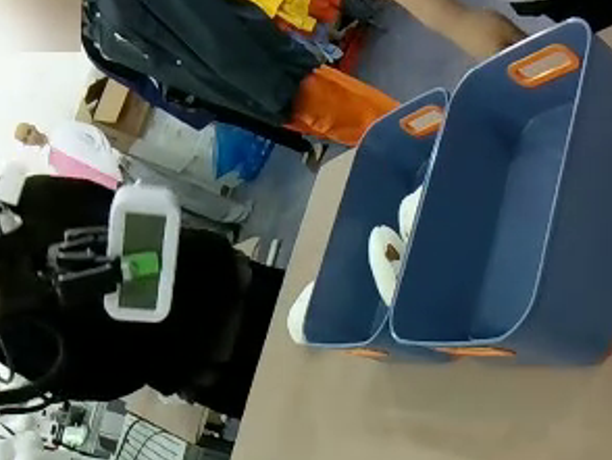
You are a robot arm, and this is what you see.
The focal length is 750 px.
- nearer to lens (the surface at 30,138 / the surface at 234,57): the surface at 234,57
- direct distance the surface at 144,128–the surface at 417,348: 522cm
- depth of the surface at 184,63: 211cm
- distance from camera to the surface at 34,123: 518cm
